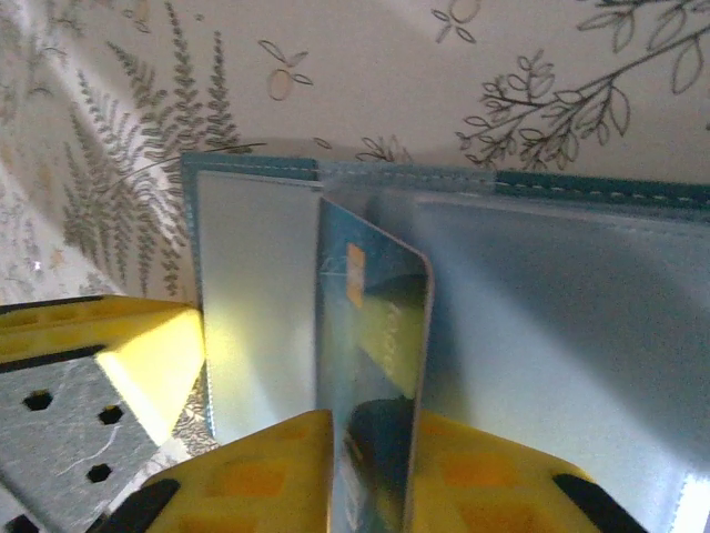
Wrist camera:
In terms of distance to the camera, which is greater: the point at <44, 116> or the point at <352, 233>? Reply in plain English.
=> When the point at <44, 116> and the point at <352, 233> are compared by camera distance, the farther is the point at <44, 116>.
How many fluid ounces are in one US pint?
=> 16 fluid ounces
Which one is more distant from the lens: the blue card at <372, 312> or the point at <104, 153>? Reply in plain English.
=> Ranking the blue card at <372, 312> and the point at <104, 153> by depth, the farther comes out as the point at <104, 153>.
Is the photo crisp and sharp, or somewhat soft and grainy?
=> Somewhat soft and grainy
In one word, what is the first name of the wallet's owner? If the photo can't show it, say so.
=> Unknown
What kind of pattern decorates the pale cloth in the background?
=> Ferns, leaves and other plants
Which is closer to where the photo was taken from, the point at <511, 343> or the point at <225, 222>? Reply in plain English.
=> Measured from the camera, the closer of the point at <511, 343> and the point at <225, 222> is the point at <511, 343>.
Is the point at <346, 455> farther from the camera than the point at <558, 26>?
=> yes
